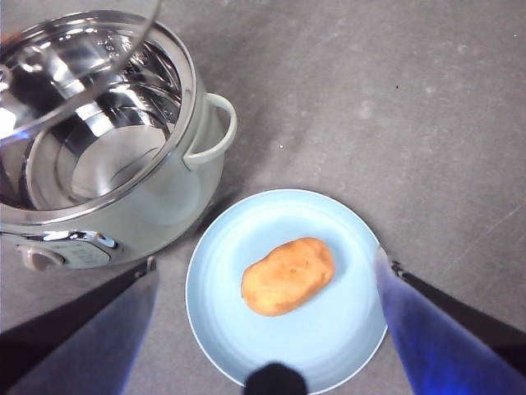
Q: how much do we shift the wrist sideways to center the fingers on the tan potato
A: 0.025 m to the right
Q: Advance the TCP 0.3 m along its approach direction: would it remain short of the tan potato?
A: nope
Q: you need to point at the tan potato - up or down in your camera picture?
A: down
